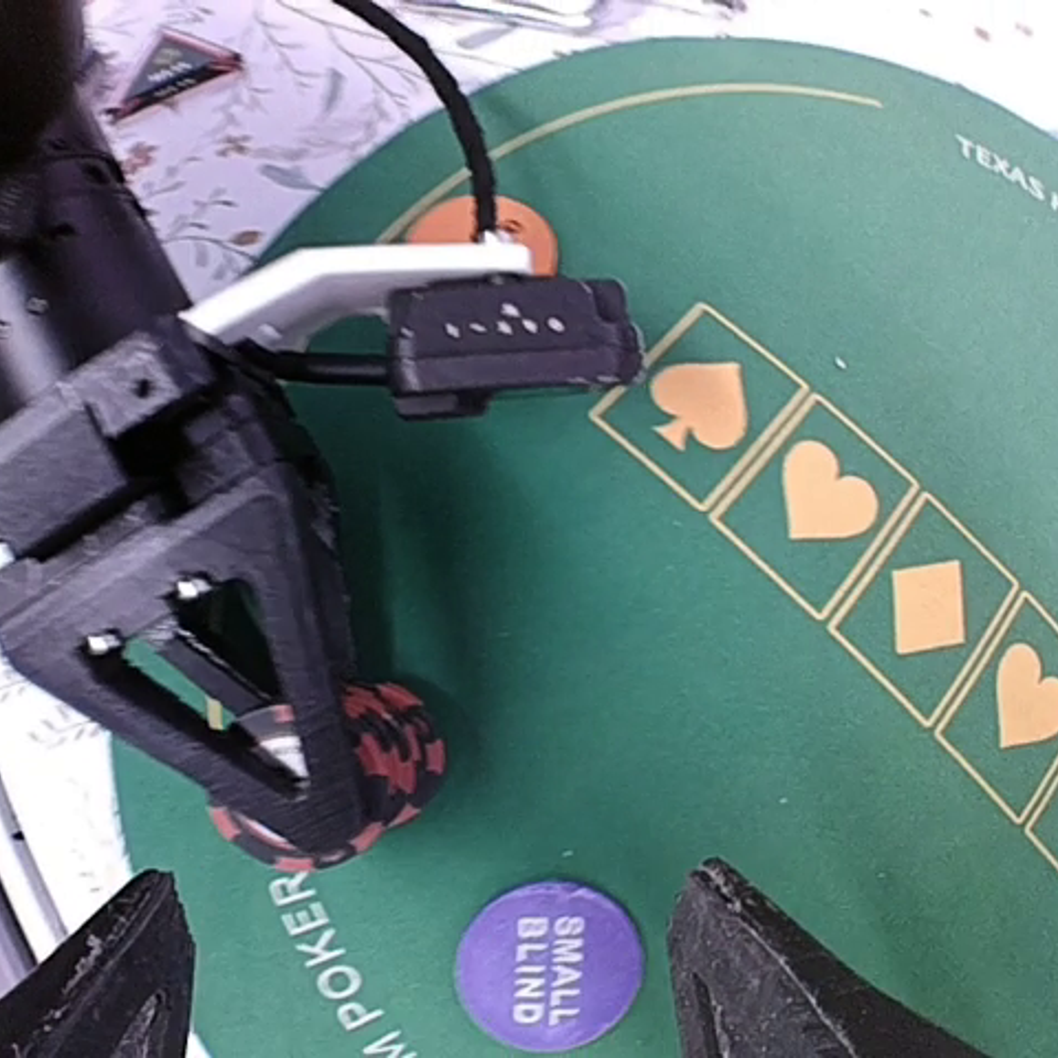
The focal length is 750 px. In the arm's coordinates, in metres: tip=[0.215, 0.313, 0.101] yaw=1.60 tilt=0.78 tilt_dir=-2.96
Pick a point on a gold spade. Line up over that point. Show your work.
Gold spade: pixel (704, 395)
Going straight down, the gripper lands at: (481, 845)
Gap right in the image: about 0.071 m
Gap up in the image: about 0.121 m
Image right, in the arm's axes = (cos(yaw), sin(yaw)) = (cos(1.60), sin(1.60)) = (-0.029, 1.000)
Image up, in the arm's axes = (-sin(yaw), cos(yaw)) = (-1.000, -0.029)
Move = gap right * image right + gap up * image up = 0.071 * (-0.029, 1.000) + 0.121 * (-1.000, -0.029) = (-0.123, 0.067) m
New position = tip + move = (0.215, 0.313) + (-0.123, 0.067) = (0.092, 0.380) m
Length of the move = sqrt((-0.123)^2 + 0.067^2) = 0.140 m
Lined up to begin with (within 0.02 m)? 0.140 >= 0.02, so no
